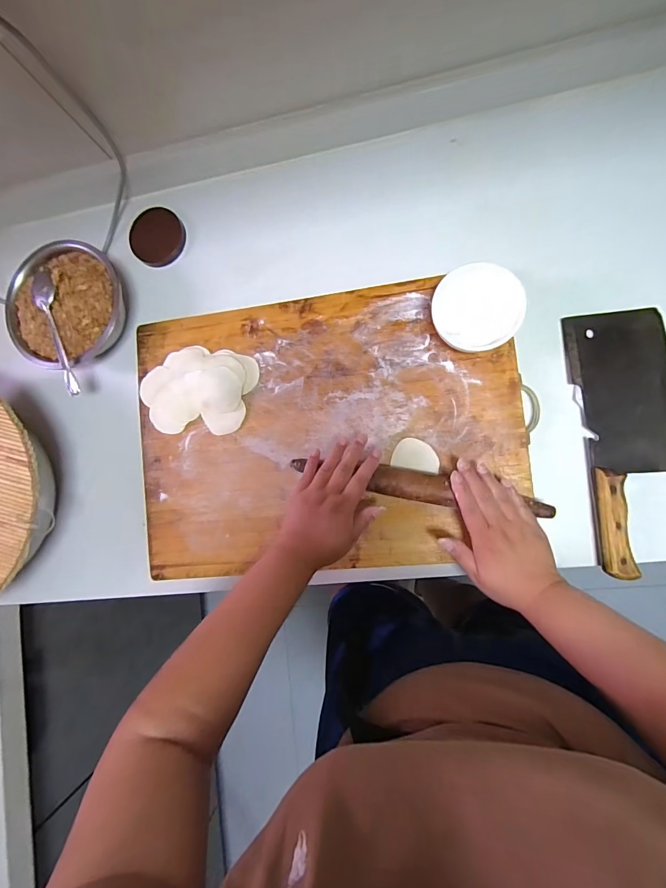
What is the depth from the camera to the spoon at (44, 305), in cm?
52.4
